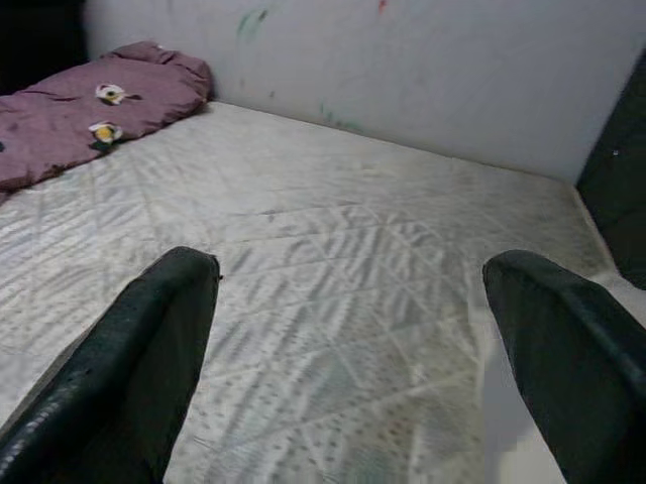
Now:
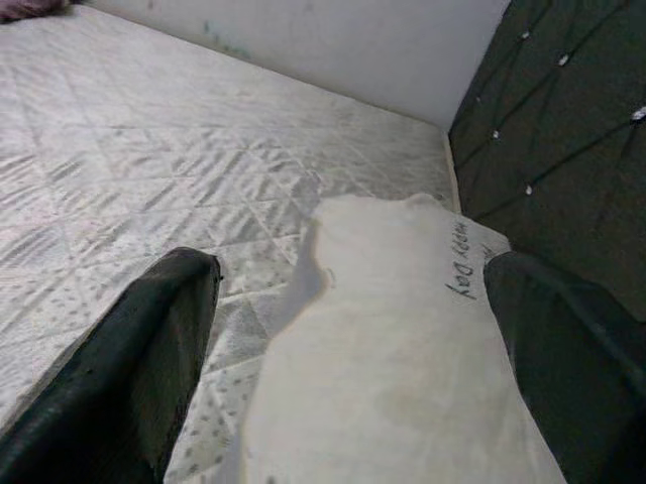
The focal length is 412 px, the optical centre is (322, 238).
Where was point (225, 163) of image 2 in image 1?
[370, 242]
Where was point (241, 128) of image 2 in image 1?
[374, 203]
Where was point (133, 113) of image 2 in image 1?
[278, 198]
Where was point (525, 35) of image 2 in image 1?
out of view
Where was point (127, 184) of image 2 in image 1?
[291, 270]
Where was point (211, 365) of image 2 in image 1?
[415, 469]
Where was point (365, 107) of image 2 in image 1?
[483, 168]
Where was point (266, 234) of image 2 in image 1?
[430, 316]
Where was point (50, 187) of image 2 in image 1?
[231, 279]
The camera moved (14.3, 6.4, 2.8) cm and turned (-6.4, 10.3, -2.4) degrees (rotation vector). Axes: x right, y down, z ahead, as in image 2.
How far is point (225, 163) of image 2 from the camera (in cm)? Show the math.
Same point in image 1: (370, 242)
Lens distortion: small
Corrected for the turn = (370, 242) rotated by (6.4, -10.3, 2.4) degrees = (296, 196)
Parallax in x = 296 - 225 = 71 px
Pixels from centre = 296 - 322 = -26 px
Depth = (focal length × move right - pixels from centre × move ahead) / parallax = (412 × 14.3 - (-26) × 2.8) / 71 = (5891.6 - (-72.8)) / 71 = 5964.4 / 71 = 84.0 cm
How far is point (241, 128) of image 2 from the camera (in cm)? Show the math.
Same point in image 1: (374, 203)
Lens distortion: small
Corrected for the turn = (374, 203) rotated by (6.4, -10.3, 2.4) degrees = (302, 157)
Parallax in x = 302 - 241 = 61 px
Pixels from centre = 302 - 322 = -20 px
Depth = (focal length × move right - pixels from centre × move ahead) / parallax = (412 × 14.3 - (-20) × 2.8) / 61 = (5891.6 - (-56)) / 61 = 5947.6 / 61 = 97.5 cm
